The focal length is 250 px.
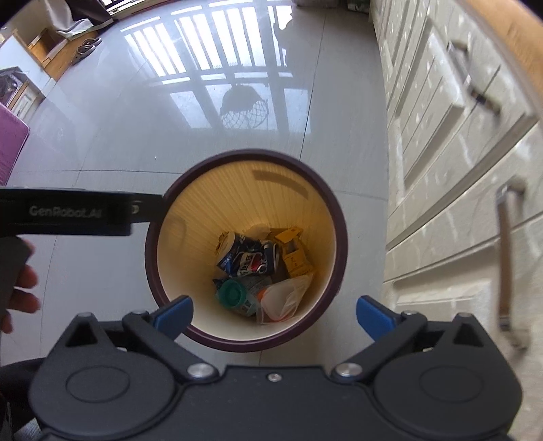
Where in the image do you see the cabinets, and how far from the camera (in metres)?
(441, 170), 0.238 metres

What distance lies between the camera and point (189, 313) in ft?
0.395

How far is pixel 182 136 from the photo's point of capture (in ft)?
2.231

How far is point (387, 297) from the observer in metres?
0.390

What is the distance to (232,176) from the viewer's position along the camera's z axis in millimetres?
355

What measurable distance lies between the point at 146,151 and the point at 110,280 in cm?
40.6

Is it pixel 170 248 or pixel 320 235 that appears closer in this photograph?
pixel 170 248

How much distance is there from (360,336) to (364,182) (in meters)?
0.347

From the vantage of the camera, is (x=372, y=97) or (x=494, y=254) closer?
(x=494, y=254)

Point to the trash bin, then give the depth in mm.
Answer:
[334,237], 280 mm

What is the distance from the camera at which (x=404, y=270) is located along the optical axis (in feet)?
1.083

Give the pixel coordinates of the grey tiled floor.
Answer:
(102,142)

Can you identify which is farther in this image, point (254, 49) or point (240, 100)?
point (254, 49)

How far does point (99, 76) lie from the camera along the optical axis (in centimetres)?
91.3

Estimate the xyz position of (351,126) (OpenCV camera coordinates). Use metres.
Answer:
(0.200, -0.294, 0.616)

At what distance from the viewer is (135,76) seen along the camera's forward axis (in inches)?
32.96

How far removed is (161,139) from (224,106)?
0.733 ft

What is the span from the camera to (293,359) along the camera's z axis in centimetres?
47.7

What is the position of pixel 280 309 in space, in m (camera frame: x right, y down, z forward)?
(0.005, 0.123, 0.406)

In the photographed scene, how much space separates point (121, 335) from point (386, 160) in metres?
0.643
